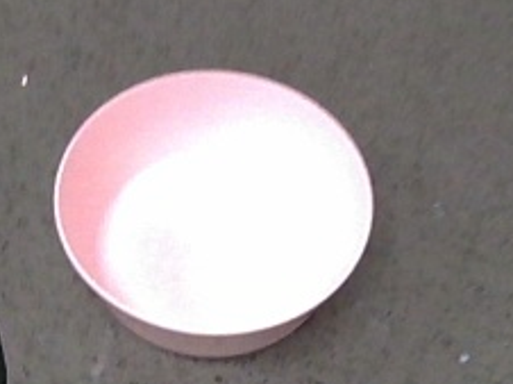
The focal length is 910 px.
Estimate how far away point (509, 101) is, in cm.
45.0
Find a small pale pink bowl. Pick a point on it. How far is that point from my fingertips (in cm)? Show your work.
Where the fingertips would meet: at (353, 341), depth: about 10.0 cm
Small pale pink bowl: at (214, 194), depth: about 39.3 cm
Ahead = object depth - fingertip depth = 39.3 - 10.0 = 29.3 cm
Right of the fingertips: about -3.7 cm
Down from the fingertips: about 0.2 cm
Total distance = sqrt(ahead^2 + right^2 + down^2) = sqrt(29.3^2 + (-3.7)^2 + 0.2^2) = 29.5 cm
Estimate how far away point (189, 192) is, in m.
0.391
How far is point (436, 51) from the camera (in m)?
0.468
